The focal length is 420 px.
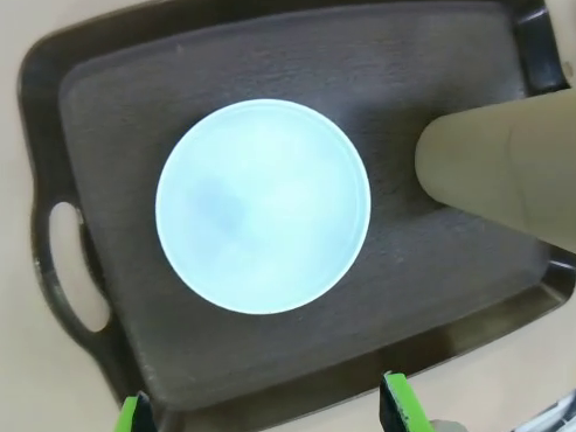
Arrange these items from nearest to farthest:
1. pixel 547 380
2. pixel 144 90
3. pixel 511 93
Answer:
pixel 144 90 < pixel 511 93 < pixel 547 380

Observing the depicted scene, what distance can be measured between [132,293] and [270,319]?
0.315 feet

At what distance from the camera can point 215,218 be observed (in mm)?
239

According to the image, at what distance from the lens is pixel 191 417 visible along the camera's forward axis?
28.0 centimetres

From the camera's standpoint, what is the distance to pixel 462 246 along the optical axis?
0.312 meters

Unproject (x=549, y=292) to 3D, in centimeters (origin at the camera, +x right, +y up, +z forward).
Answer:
(23.5, -6.6, 32.7)

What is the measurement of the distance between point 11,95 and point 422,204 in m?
0.297

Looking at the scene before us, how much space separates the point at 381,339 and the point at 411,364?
31 mm

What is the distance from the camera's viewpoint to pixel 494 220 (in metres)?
0.223

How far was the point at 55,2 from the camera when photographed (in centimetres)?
22.8

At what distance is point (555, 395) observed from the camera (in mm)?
377

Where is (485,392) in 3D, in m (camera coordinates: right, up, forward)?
(0.187, -0.166, 0.348)

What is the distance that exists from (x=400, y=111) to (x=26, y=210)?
26.3 centimetres

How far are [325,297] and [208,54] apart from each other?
182 millimetres

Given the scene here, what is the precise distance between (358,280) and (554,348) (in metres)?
0.250

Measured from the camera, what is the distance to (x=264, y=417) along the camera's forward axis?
0.275 metres

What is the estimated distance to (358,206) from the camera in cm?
23.3

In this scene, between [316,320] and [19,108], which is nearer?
[19,108]

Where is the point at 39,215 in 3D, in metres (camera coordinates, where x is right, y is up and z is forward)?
(-0.146, 0.002, 0.220)

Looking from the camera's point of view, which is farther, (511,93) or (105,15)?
(511,93)

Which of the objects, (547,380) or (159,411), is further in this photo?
(547,380)

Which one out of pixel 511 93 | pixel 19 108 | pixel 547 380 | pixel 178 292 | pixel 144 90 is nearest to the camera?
pixel 19 108

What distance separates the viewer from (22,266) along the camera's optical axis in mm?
248
